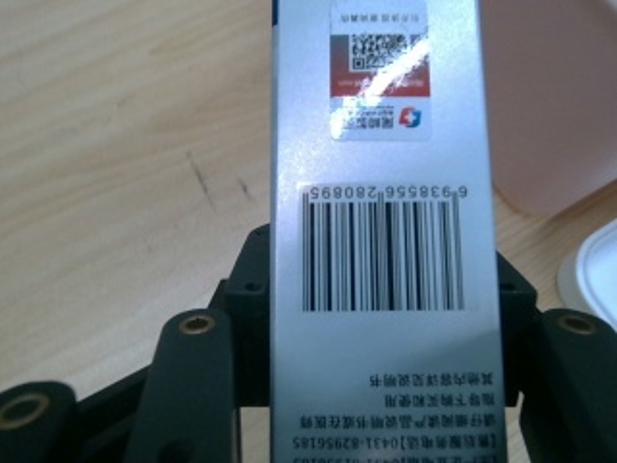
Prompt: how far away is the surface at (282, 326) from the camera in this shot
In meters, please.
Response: 0.070 m

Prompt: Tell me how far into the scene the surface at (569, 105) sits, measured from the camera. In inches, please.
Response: 6.5 in

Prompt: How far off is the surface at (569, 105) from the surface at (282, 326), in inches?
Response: 6.2 in

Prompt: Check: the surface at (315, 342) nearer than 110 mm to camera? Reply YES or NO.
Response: YES

